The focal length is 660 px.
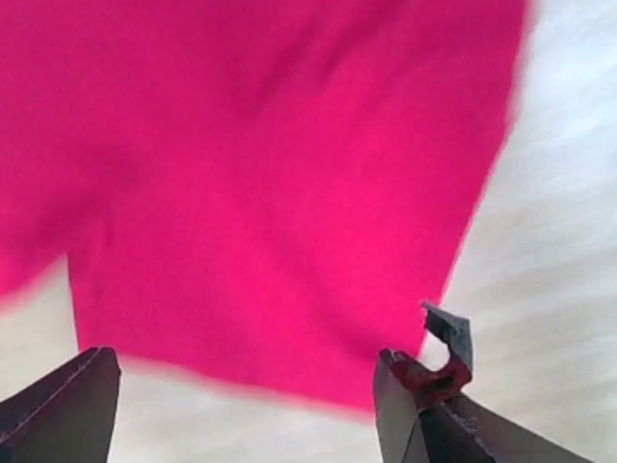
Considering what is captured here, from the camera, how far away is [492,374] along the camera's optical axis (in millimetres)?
319

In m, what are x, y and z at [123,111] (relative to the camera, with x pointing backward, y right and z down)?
(-0.276, -0.078, -0.050)

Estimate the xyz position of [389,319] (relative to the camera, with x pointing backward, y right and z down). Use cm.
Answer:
(-30.8, 3.7, 4.1)

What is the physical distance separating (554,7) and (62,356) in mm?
274

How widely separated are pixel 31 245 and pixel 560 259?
24.2 cm

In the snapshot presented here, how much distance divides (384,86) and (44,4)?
0.139 metres

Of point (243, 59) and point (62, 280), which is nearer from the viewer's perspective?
point (243, 59)

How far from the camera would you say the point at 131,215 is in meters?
0.295

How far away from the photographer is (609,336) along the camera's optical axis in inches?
12.09

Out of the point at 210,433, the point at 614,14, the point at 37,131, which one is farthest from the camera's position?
the point at 210,433

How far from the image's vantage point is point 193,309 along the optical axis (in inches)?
12.28

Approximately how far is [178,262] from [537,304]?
16.5cm

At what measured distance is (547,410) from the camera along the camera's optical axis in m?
0.325

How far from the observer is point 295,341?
317 millimetres

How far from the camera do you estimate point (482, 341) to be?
312 mm

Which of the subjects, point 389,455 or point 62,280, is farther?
point 62,280

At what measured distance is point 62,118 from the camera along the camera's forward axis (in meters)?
0.279

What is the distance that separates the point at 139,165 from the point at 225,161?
0.038 meters

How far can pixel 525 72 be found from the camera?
0.866 ft

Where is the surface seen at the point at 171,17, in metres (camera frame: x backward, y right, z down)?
(-0.260, -0.054, -0.084)

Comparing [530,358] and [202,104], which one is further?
[530,358]

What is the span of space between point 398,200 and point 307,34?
0.255 ft

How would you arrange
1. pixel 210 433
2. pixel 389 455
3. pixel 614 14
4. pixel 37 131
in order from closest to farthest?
1. pixel 389 455
2. pixel 614 14
3. pixel 37 131
4. pixel 210 433
